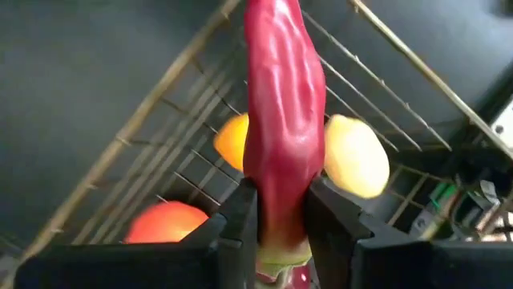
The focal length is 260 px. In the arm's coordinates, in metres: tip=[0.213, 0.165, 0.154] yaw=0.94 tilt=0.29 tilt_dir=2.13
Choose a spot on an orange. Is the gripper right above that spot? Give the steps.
Orange: at (230, 137)
Going straight down, the gripper lands at: (286, 189)
Gap right in the picture ≈ -0.024 m
Gap up in the picture ≈ 0.014 m
Picture right, in the arm's axes = (cos(yaw), sin(yaw)) = (cos(0.94), sin(0.94)) = (0.590, 0.808)
Picture up, in the arm's axes = (-sin(yaw), cos(yaw)) = (-0.808, 0.590)
Move = gap right · picture right + gap up · picture up = -0.024 · (0.590, 0.808) + 0.014 · (-0.808, 0.590) = (-0.025, -0.011) m
New position = tip + move = (0.213, 0.165) + (-0.025, -0.011) = (0.188, 0.154) m
Length of the move = √((-0.025)² + (-0.011)²) = 0.027 m
Lined up (within 0.02 m)? 0.027 ≥ 0.02, so no
